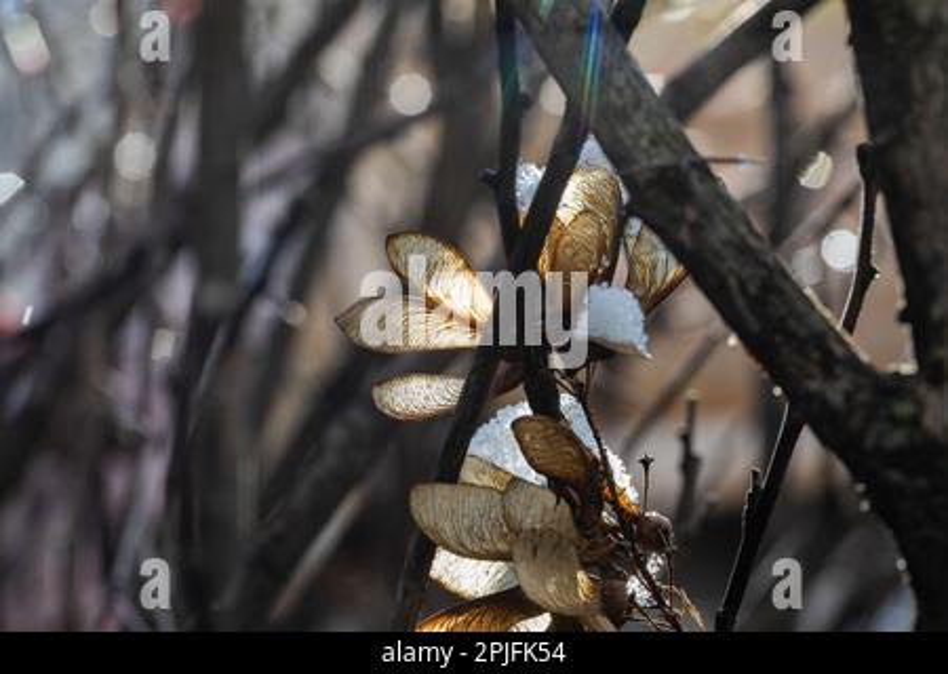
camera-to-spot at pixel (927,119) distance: 41 centimetres
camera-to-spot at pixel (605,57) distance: 42 centimetres
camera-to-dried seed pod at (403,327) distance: 45 centimetres
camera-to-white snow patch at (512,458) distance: 46 centimetres
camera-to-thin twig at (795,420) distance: 45 centimetres
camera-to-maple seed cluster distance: 43 centimetres
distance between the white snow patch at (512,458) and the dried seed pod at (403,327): 4 centimetres
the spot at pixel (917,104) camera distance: 41 centimetres
